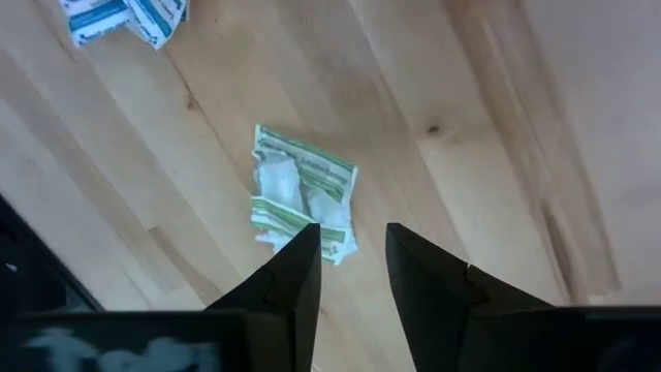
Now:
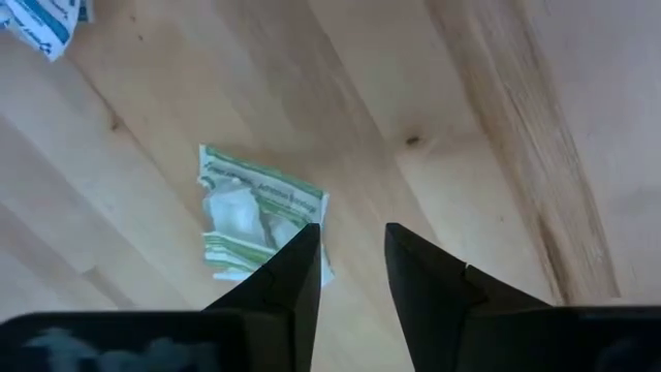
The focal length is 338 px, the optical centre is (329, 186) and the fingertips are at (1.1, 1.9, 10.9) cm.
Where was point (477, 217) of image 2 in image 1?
[487, 201]
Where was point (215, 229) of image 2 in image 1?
[261, 194]
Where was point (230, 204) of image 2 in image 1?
[276, 173]
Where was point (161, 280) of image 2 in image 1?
[210, 240]
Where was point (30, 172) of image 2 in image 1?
[121, 140]
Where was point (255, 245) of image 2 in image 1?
[294, 210]
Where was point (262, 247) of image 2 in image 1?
[299, 213]
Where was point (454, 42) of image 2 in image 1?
[470, 47]
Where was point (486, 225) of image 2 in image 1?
[495, 209]
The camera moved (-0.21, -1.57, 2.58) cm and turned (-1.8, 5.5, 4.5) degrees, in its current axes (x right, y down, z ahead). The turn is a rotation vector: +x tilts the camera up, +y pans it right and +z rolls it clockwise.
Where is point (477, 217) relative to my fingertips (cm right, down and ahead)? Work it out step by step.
Match in image 1: (487, 201)
Lens distortion: small
With the camera's turn undone = (487, 201) rotated by (1.8, -5.5, -4.5) degrees = (449, 179)
Parallax in y = 179 - 217 = -38 px
Pixels from centre = 179 - 186 = -7 px
Depth = (focal length × move down - pixels from centre × move ahead) / parallax = (338 × (-1.57) - (-7) × 2.58) / (-38) = (-530.66 - (-18.06)) / (-38) = -512.6 / (-38) = 13.5 cm
Right of the camera = (x - centre x) × depth / focal length = (477 - 329) × 13.5 / 338 = 5.9 cm
Down from the camera = (y - centre y) × depth / focal length = (217 - 186) × 13.5 / 338 = 1.2 cm
From the fingertips = (right, down, depth) - fingertips = (5.9, 1.2, 13.5) - (1.1, 1.9, 10.9) = (4.8, -0.7, 2.6) cm
Would the fingertips close on that exact spot? no
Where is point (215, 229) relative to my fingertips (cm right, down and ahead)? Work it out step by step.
Match in image 1: (261, 194)
Lens distortion: small
With the camera's turn undone = (261, 194) rotated by (1.8, -5.5, -4.5) degrees = (227, 190)
Parallax in y = 190 - 229 = -39 px
Pixels from centre = 190 - 186 = 4 px
Depth = (focal length × move down - pixels from centre × move ahead) / parallax = (338 × (-1.57) - 4 × 2.58) / (-39) = (-530.66 - 10.32) / (-39) = -540.98 / (-39) = 13.9 cm
Right of the camera = (x - centre x) × depth / focal length = (215 - 329) × 13.9 / 338 = -4.7 cm
Down from the camera = (y - centre y) × depth / focal length = (229 - 186) × 13.9 / 338 = 1.8 cm
From the fingertips = (right, down, depth) - fingertips = (-4.7, 1.8, 13.9) - (1.1, 1.9, 10.9) = (-5.8, -0.1, 3.0) cm
Would the fingertips close on that exact spot? no
